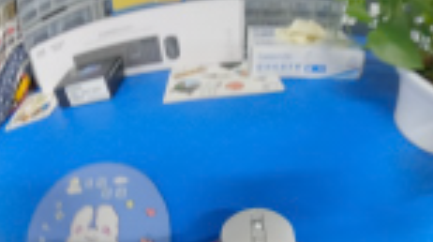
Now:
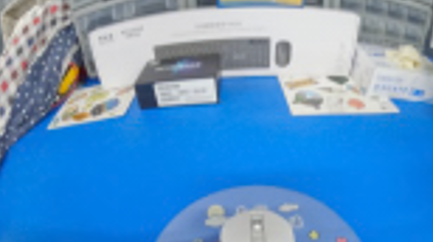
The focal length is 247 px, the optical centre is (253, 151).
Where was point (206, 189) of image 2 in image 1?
[77, 167]
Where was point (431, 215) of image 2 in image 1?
[275, 196]
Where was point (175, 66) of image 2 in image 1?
[84, 70]
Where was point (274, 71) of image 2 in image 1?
[167, 65]
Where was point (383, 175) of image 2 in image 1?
[226, 153]
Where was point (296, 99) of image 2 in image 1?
[174, 88]
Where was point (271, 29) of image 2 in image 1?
[157, 27]
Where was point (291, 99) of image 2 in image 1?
[169, 88]
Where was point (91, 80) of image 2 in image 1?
[38, 87]
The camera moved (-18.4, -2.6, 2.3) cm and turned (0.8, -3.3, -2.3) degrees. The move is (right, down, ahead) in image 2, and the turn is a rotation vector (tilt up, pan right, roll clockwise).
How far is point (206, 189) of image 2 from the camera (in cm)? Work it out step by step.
Same point in image 1: (77, 167)
Lens distortion: too large to triangulate
Estimated depth ≈ 27.6 cm
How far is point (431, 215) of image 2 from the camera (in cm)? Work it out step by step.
Same point in image 1: (275, 196)
Lens distortion: too large to triangulate
Estimated depth ≈ 23.7 cm
